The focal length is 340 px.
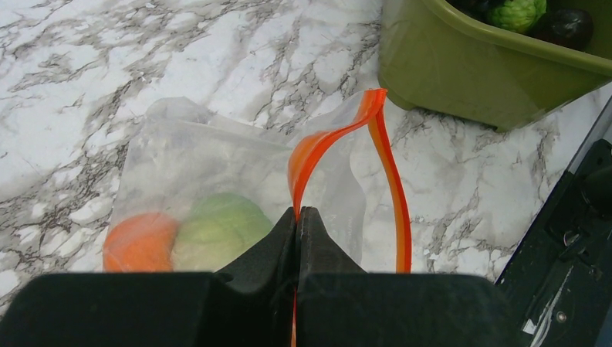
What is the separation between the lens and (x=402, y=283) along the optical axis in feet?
0.110

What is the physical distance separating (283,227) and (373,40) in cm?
44.4

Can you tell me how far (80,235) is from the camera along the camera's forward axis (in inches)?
13.06

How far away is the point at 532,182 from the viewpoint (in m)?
0.442

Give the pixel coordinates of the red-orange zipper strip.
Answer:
[391, 176]

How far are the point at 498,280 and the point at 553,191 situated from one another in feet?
0.543

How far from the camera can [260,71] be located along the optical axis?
1.432ft

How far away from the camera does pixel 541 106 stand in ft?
1.241

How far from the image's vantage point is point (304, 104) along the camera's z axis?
42.9 centimetres

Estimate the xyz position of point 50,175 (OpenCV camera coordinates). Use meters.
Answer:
(-0.262, 0.002, 0.348)

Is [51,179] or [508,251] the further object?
[508,251]

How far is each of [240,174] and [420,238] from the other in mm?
221

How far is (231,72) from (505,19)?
36.4 cm

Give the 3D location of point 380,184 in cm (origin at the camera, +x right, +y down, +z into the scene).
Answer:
(9.1, 1.3, 40.4)

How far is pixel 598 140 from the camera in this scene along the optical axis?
1.588 ft

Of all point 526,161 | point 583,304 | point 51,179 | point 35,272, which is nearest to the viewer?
point 35,272

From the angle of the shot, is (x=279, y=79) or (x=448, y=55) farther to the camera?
(x=279, y=79)

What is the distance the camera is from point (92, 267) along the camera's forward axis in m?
0.323

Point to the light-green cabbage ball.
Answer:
(218, 229)
